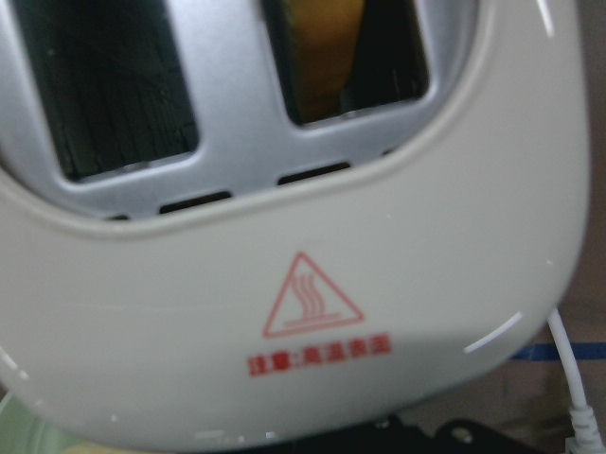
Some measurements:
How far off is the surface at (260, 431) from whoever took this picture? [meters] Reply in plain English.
About 0.082 m from the camera.
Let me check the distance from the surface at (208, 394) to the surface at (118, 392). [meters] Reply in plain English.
About 0.017 m apart.
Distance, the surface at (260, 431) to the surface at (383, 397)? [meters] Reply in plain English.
Somewhere around 0.024 m.
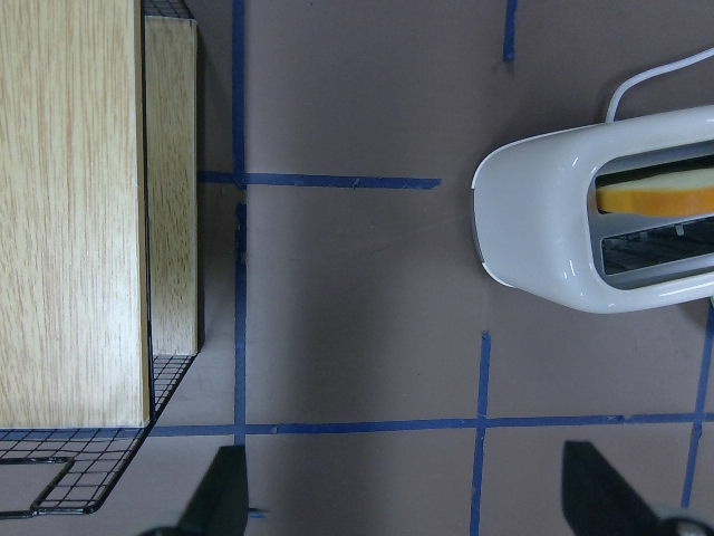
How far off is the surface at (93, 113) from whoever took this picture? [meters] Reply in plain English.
About 0.279 m from the camera.
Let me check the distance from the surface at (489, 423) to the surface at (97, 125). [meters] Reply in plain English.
About 0.440 m apart.
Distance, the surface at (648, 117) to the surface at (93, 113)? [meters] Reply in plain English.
Somewhere around 0.348 m.
